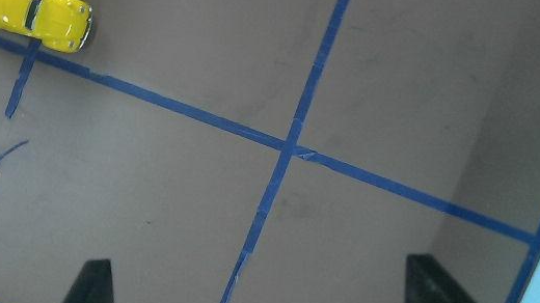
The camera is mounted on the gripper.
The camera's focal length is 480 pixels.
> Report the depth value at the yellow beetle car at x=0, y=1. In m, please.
About 0.40 m
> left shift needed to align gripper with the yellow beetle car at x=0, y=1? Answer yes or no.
Yes
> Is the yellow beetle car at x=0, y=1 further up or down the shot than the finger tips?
Up
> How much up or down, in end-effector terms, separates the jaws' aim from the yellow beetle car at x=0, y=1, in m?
0.11 m up
